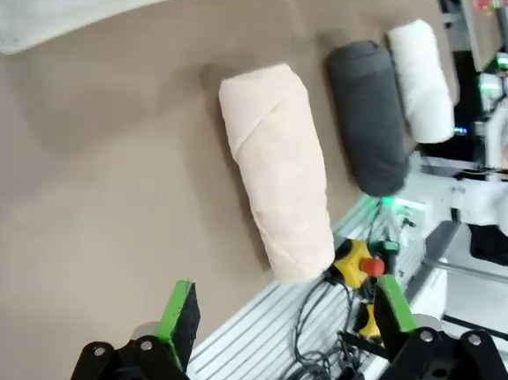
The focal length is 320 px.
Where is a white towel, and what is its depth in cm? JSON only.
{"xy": [265, 103], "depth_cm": 25.3}
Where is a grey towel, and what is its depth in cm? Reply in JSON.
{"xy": [359, 68], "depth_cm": 34.9}
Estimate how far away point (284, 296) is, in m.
0.595
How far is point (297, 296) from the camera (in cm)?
61.9
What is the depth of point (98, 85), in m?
0.216
